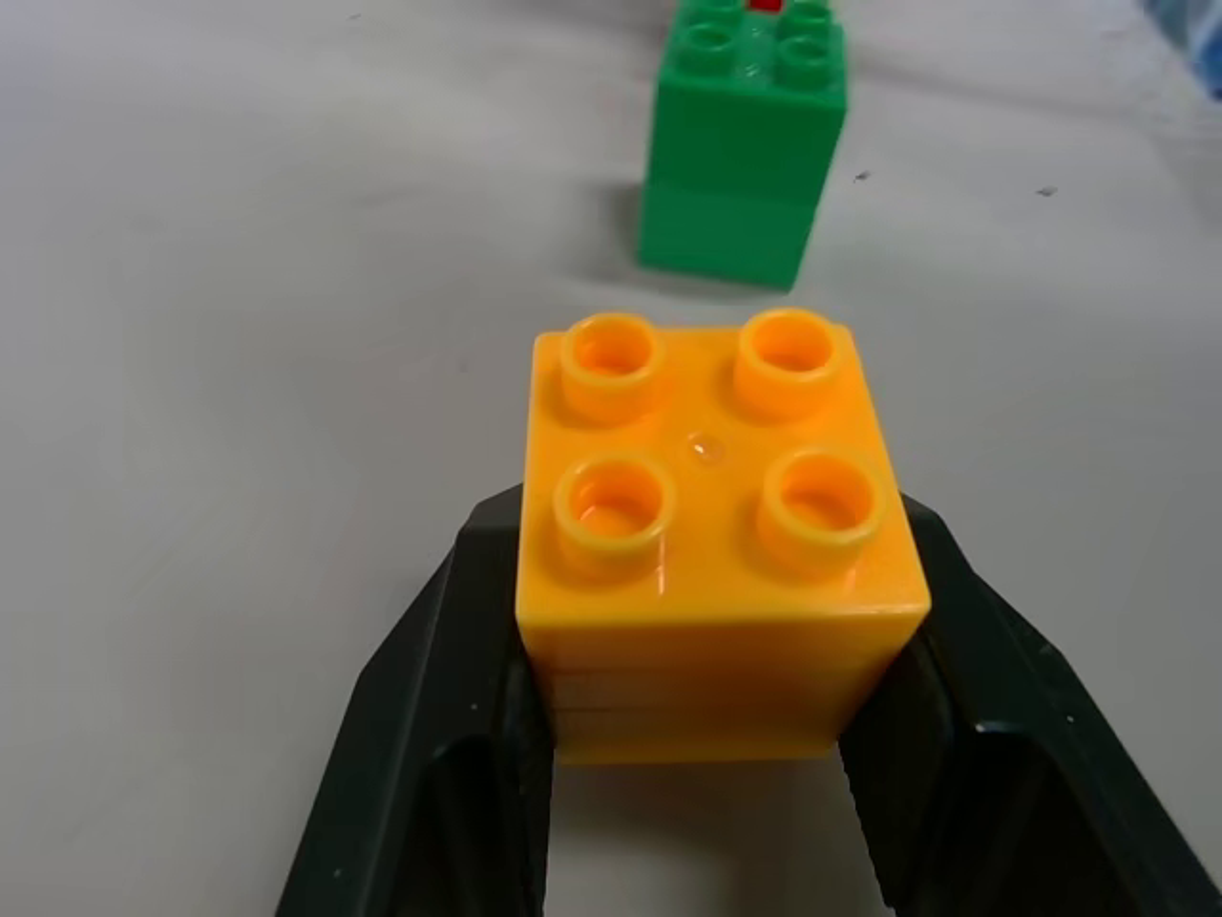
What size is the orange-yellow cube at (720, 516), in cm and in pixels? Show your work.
Actual size ≈ 4.5 cm
Edge pixels: (716, 329), (726, 758)
Size in pixels = √((726 - 716)² + (758 - 329)²) = 429 px
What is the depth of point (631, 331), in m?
0.08
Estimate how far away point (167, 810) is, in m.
0.09
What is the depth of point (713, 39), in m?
0.13
